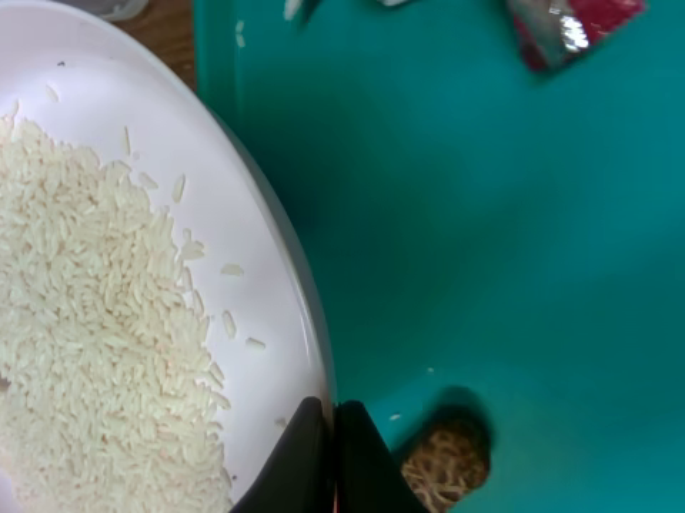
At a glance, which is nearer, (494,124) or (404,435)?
(494,124)

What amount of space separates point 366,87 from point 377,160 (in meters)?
0.034

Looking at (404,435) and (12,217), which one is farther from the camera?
(404,435)

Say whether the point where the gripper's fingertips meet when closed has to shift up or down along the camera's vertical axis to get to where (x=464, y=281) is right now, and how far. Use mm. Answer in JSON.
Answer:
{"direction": "up", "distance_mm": 22}

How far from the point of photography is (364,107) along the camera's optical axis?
22.0 cm

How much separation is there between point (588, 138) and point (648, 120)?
0.021 m

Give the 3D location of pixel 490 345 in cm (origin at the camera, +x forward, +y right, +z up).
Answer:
(22.1, 7.0, -4.2)

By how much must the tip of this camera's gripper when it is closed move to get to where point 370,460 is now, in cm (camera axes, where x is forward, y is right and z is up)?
(-2.8, 0.7, 0.4)

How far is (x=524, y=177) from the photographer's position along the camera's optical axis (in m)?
0.201

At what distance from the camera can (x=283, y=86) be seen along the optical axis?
0.233 m

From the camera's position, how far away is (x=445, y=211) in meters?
0.216

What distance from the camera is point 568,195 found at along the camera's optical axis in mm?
197

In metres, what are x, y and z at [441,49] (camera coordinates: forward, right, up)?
(0.203, 0.043, 0.091)

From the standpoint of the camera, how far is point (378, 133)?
0.722 feet

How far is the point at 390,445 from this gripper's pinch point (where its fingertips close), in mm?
173

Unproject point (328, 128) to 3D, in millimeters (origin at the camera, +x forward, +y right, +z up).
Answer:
(229, -7, 63)

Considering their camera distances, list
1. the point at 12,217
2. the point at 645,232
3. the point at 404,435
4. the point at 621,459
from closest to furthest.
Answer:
the point at 12,217, the point at 645,232, the point at 621,459, the point at 404,435

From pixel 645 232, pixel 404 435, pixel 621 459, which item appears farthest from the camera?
pixel 404 435

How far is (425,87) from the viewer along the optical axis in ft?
0.684

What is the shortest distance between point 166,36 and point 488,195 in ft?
0.640

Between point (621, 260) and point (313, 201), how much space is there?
5.59 inches

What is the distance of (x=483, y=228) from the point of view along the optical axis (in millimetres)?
212

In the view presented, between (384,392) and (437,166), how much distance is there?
12.0cm

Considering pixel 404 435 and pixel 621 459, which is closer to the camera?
pixel 621 459

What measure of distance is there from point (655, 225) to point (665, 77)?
5.7 cm

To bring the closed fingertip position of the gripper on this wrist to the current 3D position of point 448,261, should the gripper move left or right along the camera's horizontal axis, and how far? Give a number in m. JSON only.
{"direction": "right", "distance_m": 0.053}

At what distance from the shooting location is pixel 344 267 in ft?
0.786
